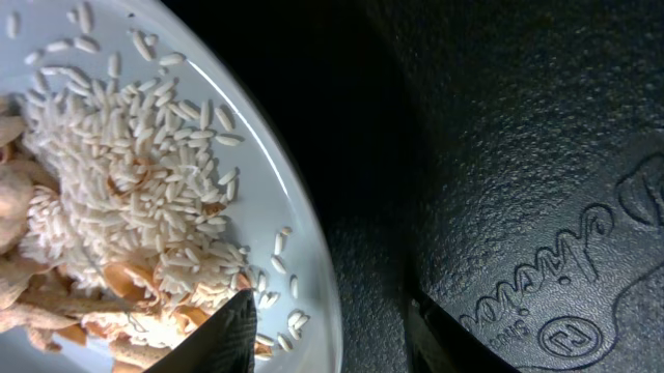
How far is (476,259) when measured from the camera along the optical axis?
0.088 m

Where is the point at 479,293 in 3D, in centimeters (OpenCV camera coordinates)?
(4.0, 2.9, 9.2)

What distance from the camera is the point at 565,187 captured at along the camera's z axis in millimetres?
77

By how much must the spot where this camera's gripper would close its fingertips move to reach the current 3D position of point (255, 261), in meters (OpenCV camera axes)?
(-0.022, -0.012, 0.002)

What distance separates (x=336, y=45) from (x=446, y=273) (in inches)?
2.58

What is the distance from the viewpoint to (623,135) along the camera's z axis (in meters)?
0.070

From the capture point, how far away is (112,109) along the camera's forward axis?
0.297 ft

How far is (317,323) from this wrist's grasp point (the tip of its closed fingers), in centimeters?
0.9

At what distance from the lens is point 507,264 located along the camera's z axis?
0.087m

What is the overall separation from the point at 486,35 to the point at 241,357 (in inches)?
3.61

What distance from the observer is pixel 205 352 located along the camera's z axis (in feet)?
0.200

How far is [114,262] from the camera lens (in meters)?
0.100

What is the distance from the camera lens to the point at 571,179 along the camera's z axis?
7.6 centimetres

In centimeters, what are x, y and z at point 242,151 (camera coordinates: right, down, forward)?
(-2.4, -0.9, 8.7)

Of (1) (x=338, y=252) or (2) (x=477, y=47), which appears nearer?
(2) (x=477, y=47)

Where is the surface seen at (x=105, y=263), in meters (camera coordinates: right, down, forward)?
(-0.069, 0.023, 0.101)

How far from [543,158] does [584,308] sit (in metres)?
0.042

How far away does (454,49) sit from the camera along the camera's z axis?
7.2 cm

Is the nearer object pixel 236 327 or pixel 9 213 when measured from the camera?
pixel 236 327

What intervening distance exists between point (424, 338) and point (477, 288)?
0.026 m

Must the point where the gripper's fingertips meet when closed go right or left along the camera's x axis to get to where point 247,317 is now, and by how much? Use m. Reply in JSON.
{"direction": "left", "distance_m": 0.022}

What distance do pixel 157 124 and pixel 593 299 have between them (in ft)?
0.395

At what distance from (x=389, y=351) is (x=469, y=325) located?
27 millimetres
